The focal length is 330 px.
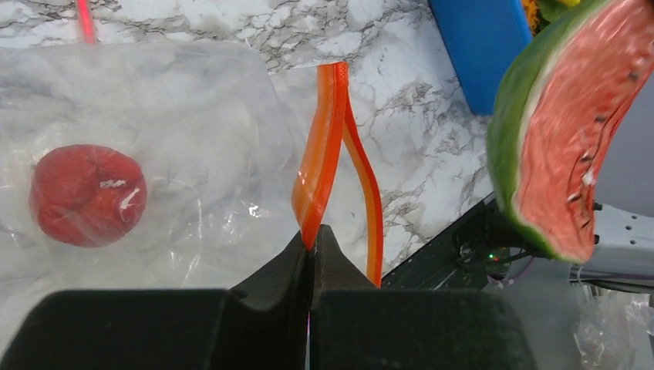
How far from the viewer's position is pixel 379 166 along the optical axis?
0.432 metres

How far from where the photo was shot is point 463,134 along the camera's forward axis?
1.783 ft

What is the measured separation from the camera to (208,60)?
31.2cm

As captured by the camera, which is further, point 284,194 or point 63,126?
point 284,194

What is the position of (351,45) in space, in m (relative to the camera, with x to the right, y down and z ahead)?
(0.026, -0.180, 0.416)

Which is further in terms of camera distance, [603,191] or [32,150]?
[603,191]

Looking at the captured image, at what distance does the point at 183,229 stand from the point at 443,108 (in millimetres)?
413

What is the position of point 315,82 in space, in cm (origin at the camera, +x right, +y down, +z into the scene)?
(-1.6, -12.1, 38.1)

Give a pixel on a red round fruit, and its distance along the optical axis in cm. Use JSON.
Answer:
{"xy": [87, 195], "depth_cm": 24.3}

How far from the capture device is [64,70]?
0.817 ft

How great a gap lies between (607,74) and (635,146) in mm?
656

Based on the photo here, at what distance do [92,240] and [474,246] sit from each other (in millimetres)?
498

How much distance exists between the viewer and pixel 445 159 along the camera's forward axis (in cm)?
51.2

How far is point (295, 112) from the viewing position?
0.364 m

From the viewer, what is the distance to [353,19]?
42.1cm

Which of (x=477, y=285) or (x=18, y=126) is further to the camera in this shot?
(x=477, y=285)

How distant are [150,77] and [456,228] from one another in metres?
0.445

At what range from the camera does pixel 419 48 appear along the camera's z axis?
0.494m

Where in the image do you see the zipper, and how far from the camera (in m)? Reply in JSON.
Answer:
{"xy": [316, 177], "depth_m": 0.116}
